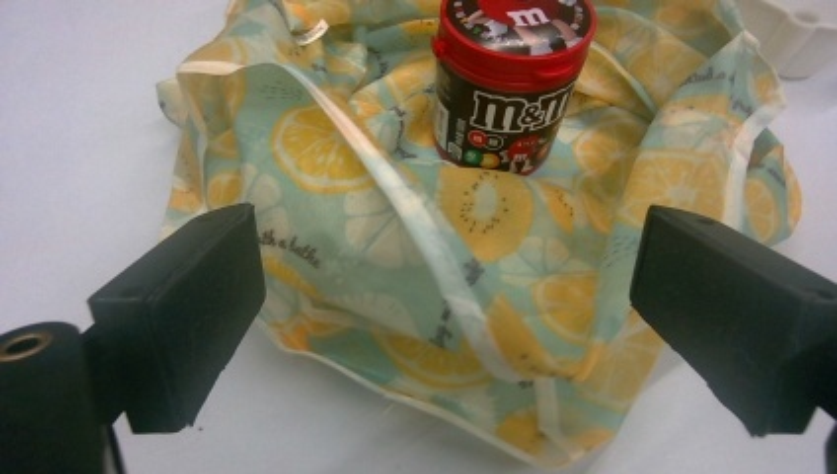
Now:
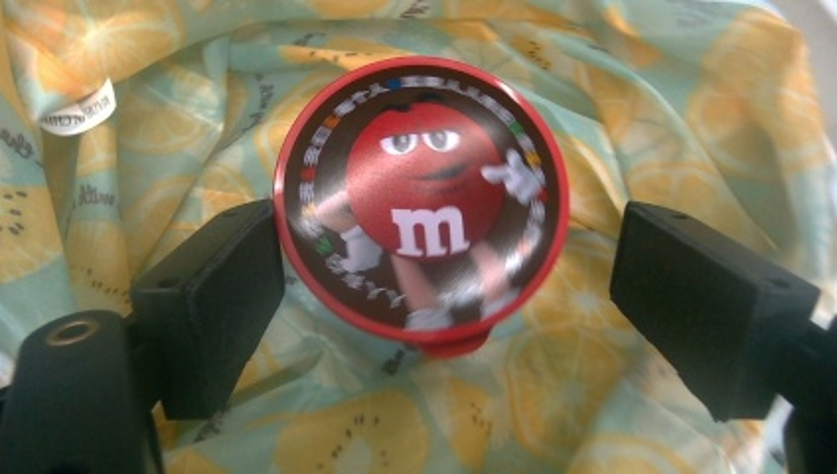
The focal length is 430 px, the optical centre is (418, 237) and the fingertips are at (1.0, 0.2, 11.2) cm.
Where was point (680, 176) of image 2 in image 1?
[657, 46]
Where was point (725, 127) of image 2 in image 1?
[677, 20]
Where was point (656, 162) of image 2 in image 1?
[641, 47]
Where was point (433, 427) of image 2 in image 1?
[533, 192]
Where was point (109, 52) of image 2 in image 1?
[320, 9]
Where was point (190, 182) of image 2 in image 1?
[351, 91]
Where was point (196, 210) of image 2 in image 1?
[354, 109]
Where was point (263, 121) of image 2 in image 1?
[386, 74]
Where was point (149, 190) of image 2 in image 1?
[333, 86]
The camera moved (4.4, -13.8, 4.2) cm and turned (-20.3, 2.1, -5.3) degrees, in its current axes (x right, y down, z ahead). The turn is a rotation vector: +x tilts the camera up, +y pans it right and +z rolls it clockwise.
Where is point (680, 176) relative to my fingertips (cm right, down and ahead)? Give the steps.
Match in image 1: (657, 46)
Lens distortion: small
With the camera's turn undone = (657, 46) rotated by (20.3, -2.1, 5.3) degrees = (723, -142)
Disparity in y = -142 - 176 = -318 px
Pixels from centre = -142 - 237 = -379 px
Depth = (focal length · move down - pixels from centre · move ahead) / disparity = (430 · (-13.8) - (-379) · 4.2) / (-318) = (-5934 - (-1591.8)) / (-318) = -4342.2 / (-318) = 13.7 cm
Right of the camera = (x - centre x) · depth / focal length = (680 - 418) · 13.7 / 430 = 8.3 cm
Down from the camera = (y - centre y) · depth / focal length = (176 - 237) · 13.7 / 430 = -1.9 cm
From the fingertips = (right, down, depth) - fingertips = (8.3, -1.9, 13.7) - (1.0, 0.2, 11.2) = (7.3, -2.1, 2.5) cm
If I closed now, would that point be between the fingertips? no
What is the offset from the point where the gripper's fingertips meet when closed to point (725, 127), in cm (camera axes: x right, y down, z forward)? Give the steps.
Match in image 1: (677, 20)
Lens distortion: small
With the camera's turn undone = (677, 20) rotated by (20.3, -2.1, 5.3) degrees = (758, -179)
Disparity in y = -179 - 127 = -306 px
Pixels from centre = -179 - 237 = -416 px
Depth = (focal length · move down - pixels from centre · move ahead) / disparity = (430 · (-13.8) - (-416) · 4.2) / (-306) = (-5934 - (-1747.2)) / (-306) = -4186.8 / (-306) = 13.7 cm
Right of the camera = (x - centre x) · depth / focal length = (725 - 418) · 13.7 / 430 = 9.8 cm
Down from the camera = (y - centre y) · depth / focal length = (127 - 237) · 13.7 / 430 = -3.5 cm
From the fingertips = (right, down, depth) - fingertips = (9.8, -3.5, 13.7) - (1.0, 0.2, 11.2) = (8.8, -3.7, 2.5) cm
If I closed now, would that point be between the fingertips? no
